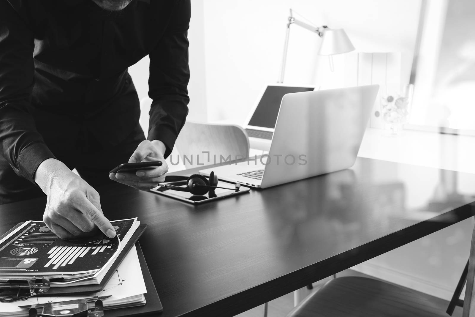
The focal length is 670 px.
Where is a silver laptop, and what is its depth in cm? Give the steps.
Location: (309, 137)
Endpoints: (225, 180), (377, 88)
Apparent size = √((377 - 225)² + (180 - 88)²) = 178 px
Real size ≈ 44.6 cm
Depth = focal length · real size / apparent size = 670 · 44.6 / 178 = 167.9 cm
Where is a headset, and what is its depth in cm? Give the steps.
Location: (194, 184)
Endpoints: (159, 183), (240, 186)
Apparent size = √((240 - 159)² + (186 - 183)²) = 81 px
Real size ≈ 19.1 cm
Depth = focal length · real size / apparent size = 670 · 19.1 / 81 = 158.0 cm
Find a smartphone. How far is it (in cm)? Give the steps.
Location: (136, 166)
Endpoints: (109, 172), (162, 163)
Apparent size = √((162 - 109)² + (172 - 163)²) = 54 px
Real size ≈ 11.6 cm
Depth = focal length · real size / apparent size = 670 · 11.6 / 54 = 143.9 cm
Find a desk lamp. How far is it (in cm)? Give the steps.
Location: (327, 41)
Endpoints: (284, 44), (348, 40)
Apparent size = √((348 - 284)² + (44 - 40)²) = 64 px
Real size ≈ 26.3 cm
Depth = focal length · real size / apparent size = 670 · 26.3 / 64 = 275.3 cm
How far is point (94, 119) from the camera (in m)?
1.802
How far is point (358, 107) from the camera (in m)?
1.751
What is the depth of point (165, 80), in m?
1.797
